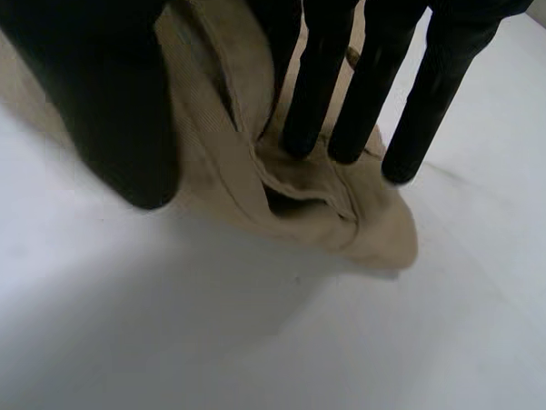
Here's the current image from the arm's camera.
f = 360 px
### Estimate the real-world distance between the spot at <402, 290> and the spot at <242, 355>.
8.1 cm

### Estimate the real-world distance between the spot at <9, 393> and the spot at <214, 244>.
7.8 cm

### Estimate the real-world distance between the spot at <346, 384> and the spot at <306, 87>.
11.3 cm

